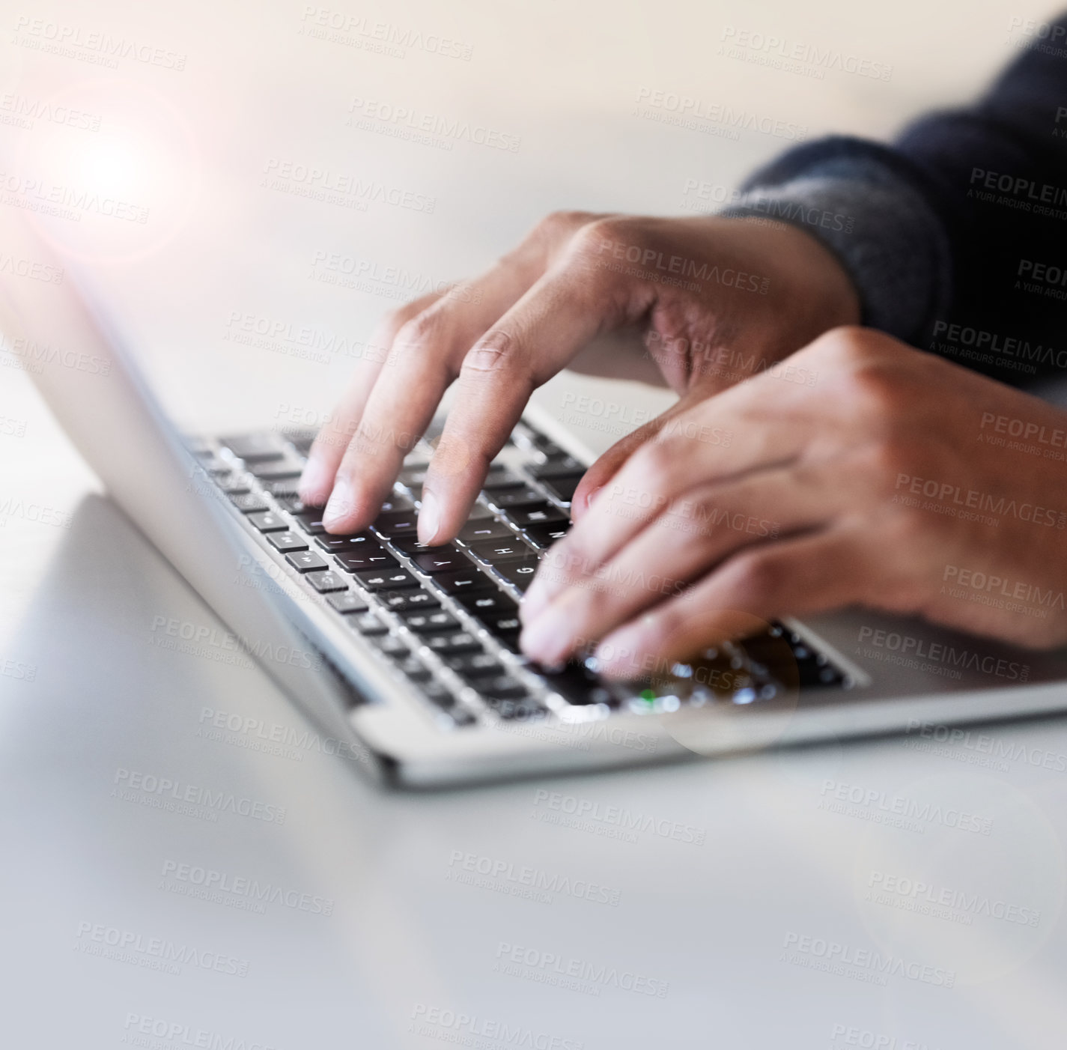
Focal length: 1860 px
| farther from camera (the laptop keyboard at (474,586) vs the shirt cuff at (866,238)) | The shirt cuff |
